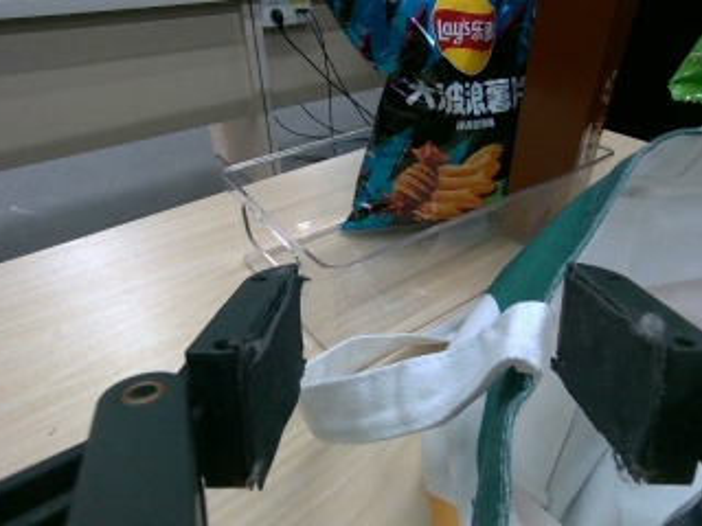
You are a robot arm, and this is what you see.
Q: The white strap seen at [413, 380] to point [569, 169], how far? Roughly is fine. Answer in a sentence.
A: The estimated distance from point [569, 169] to the white strap seen at [413, 380] is 28 centimeters.
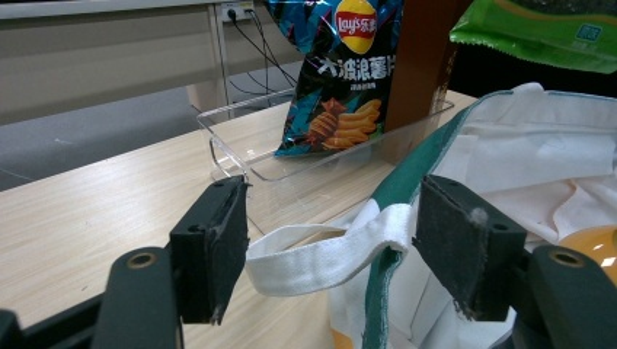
Q: Point [111, 135] to the blue chip bag seen at [338, 71], how far? Roughly is fine. Answer in a sentence.
A: The estimated distance from the blue chip bag seen at [338, 71] to point [111, 135] is 129 centimeters.
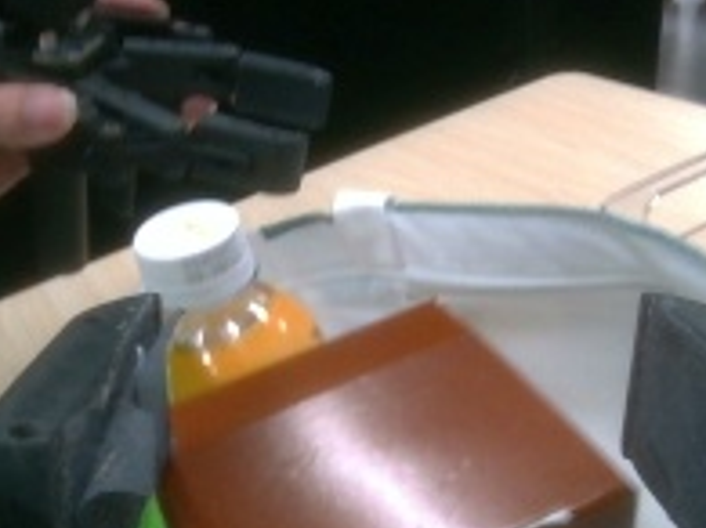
Q: The carton seen at [385, 518] to point [490, 197], how far? Roughly is fine. Answer in a sentence.
A: The estimated distance from point [490, 197] to the carton seen at [385, 518] is 45 centimeters.
